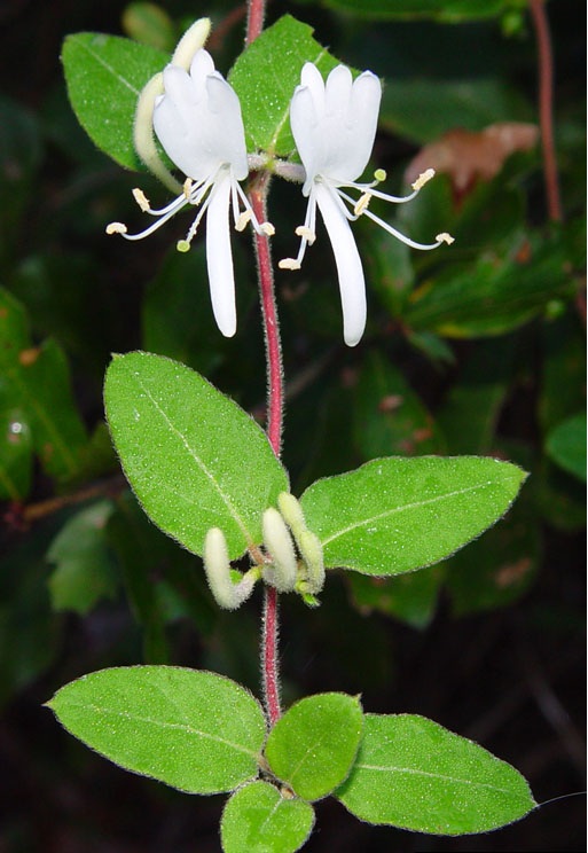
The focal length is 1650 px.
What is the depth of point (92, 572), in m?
0.32
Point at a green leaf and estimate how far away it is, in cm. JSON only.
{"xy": [408, 509], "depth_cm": 22.6}
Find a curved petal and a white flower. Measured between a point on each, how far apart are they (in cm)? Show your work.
Curved petal: at (220, 258), depth ≈ 22.8 cm
White flower: at (339, 167), depth ≈ 23.1 cm
Gap across the image ≈ 2.1 cm
Depth gap = 23.1 - 22.8 = 0.3 cm
Straight-line distance = √(gap across the image² + depth gap²) = √(2.1² + 0.3²) = 2.1 cm
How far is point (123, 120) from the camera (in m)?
0.25
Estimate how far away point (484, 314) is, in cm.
32.0
